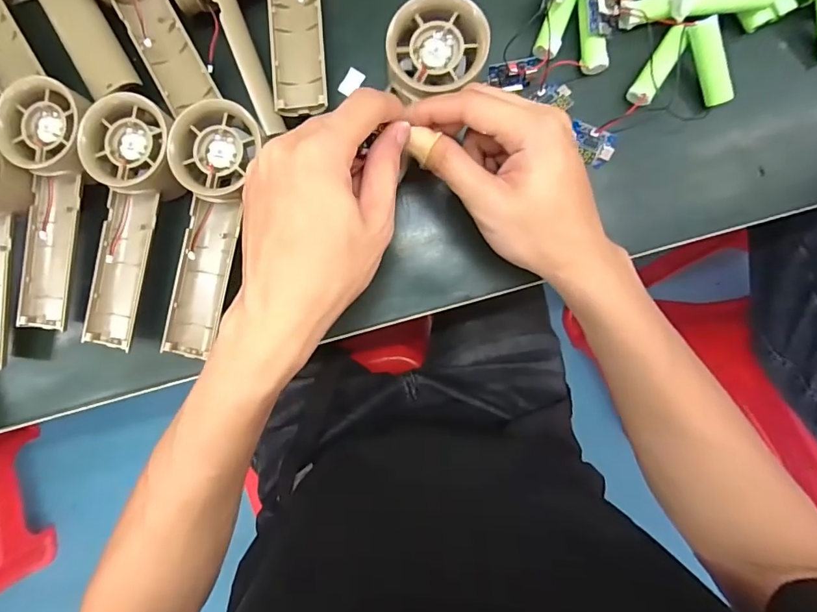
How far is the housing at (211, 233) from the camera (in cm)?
30.1
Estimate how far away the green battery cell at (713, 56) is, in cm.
28.3
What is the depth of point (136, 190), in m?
0.29
